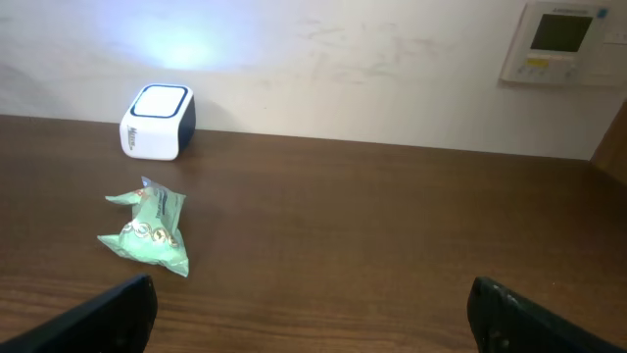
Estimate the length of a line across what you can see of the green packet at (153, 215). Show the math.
Real span: about 8.1 cm
Opposite edges: (139, 261), (162, 186)
Span in the image = sqrt((162 - 139)^2 + (261 - 186)^2) = 78 px
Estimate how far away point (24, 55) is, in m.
0.570
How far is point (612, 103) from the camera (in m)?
0.575
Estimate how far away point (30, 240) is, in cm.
33.4
